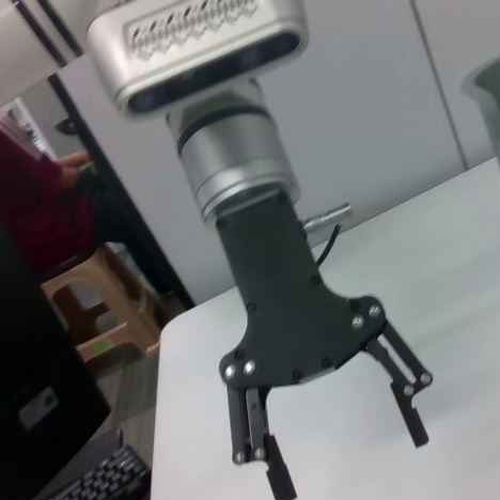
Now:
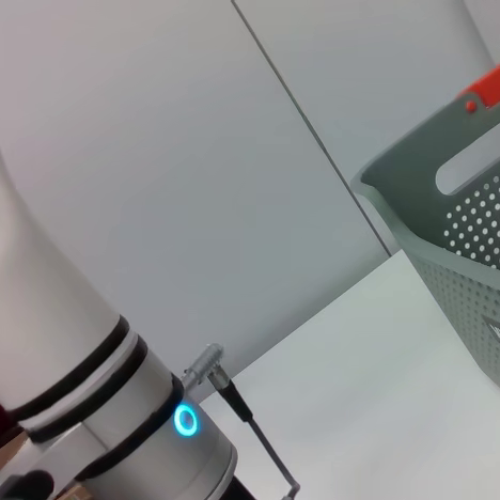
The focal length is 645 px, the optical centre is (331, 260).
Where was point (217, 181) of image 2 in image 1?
[308, 55]
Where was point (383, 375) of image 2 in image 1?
[441, 287]
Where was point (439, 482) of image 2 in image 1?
[483, 401]
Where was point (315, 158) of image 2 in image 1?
[414, 49]
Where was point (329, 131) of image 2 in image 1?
[435, 22]
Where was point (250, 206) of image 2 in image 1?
[336, 89]
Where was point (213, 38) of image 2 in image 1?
out of view
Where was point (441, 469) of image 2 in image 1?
[487, 390]
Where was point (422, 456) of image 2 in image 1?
[469, 374]
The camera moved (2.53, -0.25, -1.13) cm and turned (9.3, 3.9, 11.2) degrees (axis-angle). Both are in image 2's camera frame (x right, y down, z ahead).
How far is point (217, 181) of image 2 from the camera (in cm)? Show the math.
Same point in image 1: (308, 55)
Lens distortion: small
Without the rotation = (308, 55) rotated by (-9.3, -3.9, -11.2) degrees = (237, 176)
Shift in x = 237 - 217 = 20 px
Pixels from centre = 237 - 331 = -94 px
Depth = (focal length * move right - pixels from centre * move ahead) / shift = (645 * 2.53 - (-94) * (-1.13)) / 20 = (1631.85 - 106.22) / 20 = 1525.63 / 20 = 76.3 cm
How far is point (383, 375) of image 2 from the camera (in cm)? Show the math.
Same point in image 1: (441, 287)
Lens distortion: small
Without the rotation = (441, 287) rotated by (-9.3, -3.9, -11.2) degrees = (411, 374)
Shift in x = 411 - 383 = 28 px
Pixels from centre = 411 - 331 = 80 px
Depth = (focal length * move right - pixels from centre * move ahead) / shift = (645 * 2.53 - 80 * (-1.13)) / 28 = (1631.85 - (-90.4)) / 28 = 1722.25 / 28 = 61.5 cm
